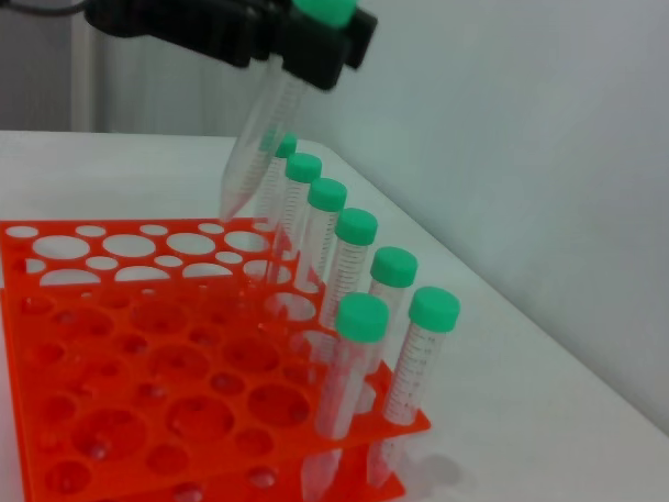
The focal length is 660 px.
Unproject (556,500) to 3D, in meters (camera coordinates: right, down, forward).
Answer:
(0.120, 0.135, 0.361)

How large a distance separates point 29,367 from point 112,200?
0.255 metres

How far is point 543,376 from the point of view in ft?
1.517

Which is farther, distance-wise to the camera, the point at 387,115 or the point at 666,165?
the point at 387,115

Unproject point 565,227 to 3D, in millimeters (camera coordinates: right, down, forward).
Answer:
(175, -17, 504)

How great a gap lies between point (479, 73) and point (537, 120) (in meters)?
0.075

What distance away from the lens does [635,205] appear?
1.494ft

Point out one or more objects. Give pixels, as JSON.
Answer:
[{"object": "test tube", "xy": [261, 144]}]

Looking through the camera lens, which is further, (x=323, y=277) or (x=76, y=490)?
(x=323, y=277)

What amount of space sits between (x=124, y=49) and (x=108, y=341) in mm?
1155

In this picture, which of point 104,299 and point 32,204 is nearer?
point 104,299

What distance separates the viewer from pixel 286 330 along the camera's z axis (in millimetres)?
367

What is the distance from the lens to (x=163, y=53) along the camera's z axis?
3.781ft

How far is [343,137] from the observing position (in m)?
0.733

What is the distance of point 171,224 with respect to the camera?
0.419 meters

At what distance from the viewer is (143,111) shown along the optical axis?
127.8 centimetres

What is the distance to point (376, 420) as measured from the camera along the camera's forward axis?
0.306 m

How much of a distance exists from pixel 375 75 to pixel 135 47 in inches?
30.06
